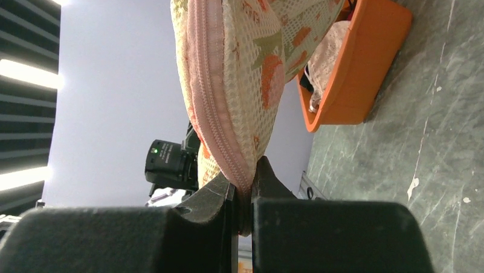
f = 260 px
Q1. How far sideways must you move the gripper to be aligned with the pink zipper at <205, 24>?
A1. About 0.4 in to the left.

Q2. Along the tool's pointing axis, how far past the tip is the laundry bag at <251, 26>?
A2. Approx. 0.5 in.

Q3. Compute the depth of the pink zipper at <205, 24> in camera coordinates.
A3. Close to 3.2 in.

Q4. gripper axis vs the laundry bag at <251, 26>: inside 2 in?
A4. no

